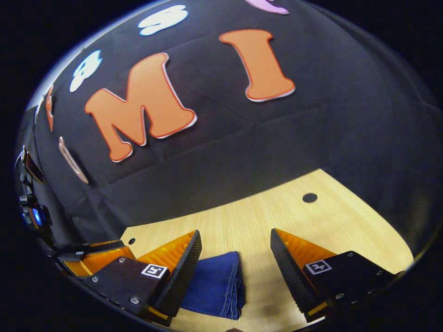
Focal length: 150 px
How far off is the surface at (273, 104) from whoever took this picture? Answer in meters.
The camera is 0.358 m from the surface at (273, 104).
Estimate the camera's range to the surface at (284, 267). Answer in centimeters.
Roughly 8.2 cm.
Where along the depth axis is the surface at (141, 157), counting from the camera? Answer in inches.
16.7 in, roughly.
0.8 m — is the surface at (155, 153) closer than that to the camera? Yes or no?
Yes.
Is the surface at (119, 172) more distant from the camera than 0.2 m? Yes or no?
Yes.
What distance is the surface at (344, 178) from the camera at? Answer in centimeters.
About 50.0 cm.
